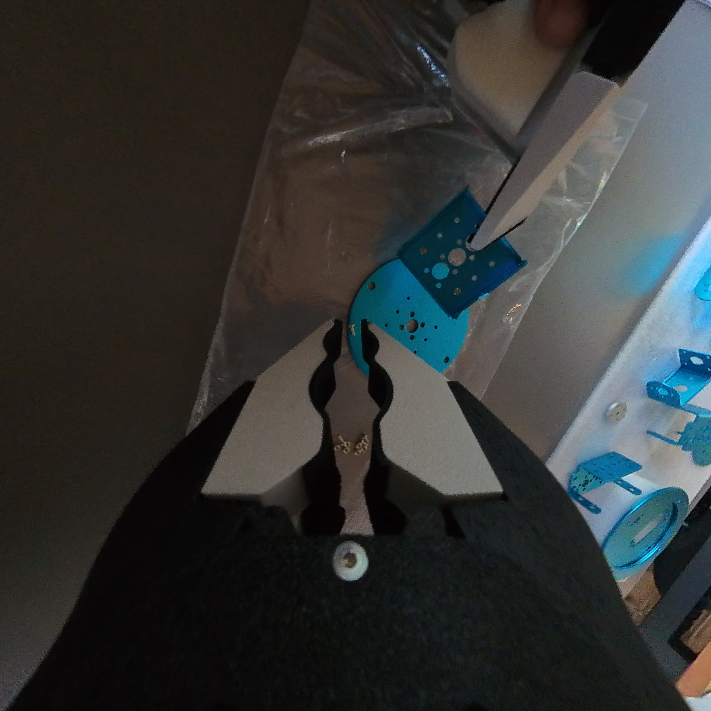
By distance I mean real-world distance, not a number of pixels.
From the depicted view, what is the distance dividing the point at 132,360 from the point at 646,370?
1.237ft

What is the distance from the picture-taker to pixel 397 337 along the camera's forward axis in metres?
0.179

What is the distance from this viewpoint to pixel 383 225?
0.520 feet

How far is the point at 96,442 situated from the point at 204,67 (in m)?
0.172

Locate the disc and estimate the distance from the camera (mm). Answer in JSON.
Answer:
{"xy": [407, 327], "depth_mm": 181}

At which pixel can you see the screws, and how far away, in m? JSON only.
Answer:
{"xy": [360, 446], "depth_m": 0.193}

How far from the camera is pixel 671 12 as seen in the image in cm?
7.8

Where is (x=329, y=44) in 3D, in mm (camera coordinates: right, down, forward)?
(-11, -134, 129)

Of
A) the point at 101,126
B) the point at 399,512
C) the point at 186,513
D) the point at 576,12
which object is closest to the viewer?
the point at 186,513

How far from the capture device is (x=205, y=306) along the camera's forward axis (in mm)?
143

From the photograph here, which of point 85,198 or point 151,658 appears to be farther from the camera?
point 85,198

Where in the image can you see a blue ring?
(646, 531)

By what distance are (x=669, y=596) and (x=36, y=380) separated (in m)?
1.317

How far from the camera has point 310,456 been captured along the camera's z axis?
71mm

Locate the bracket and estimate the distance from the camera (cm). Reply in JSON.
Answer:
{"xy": [457, 261], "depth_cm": 14.6}

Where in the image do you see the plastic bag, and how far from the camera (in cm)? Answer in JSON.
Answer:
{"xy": [346, 173], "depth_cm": 14.6}

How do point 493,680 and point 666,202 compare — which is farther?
point 666,202

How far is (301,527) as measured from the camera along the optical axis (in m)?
0.196

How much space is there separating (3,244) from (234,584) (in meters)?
0.156

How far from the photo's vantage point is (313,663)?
0.040 meters

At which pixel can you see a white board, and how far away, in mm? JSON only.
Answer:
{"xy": [615, 404], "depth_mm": 255}

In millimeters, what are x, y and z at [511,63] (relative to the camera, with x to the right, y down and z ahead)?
(54, -101, 103)

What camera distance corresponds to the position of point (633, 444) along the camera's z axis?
0.943 ft
